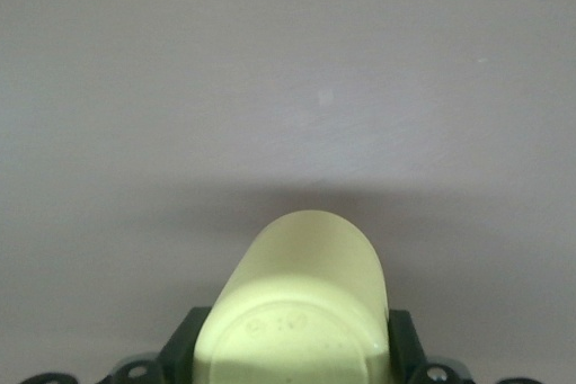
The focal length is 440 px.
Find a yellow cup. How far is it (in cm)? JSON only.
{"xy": [292, 347], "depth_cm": 11.7}
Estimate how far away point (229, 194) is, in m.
0.26
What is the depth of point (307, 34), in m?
0.26
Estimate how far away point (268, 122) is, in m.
0.26
